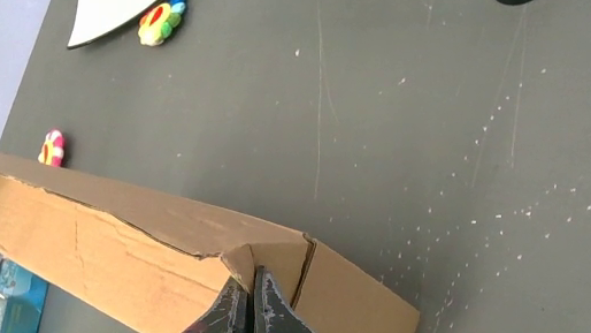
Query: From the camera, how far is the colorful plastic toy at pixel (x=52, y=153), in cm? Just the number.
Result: 57.5
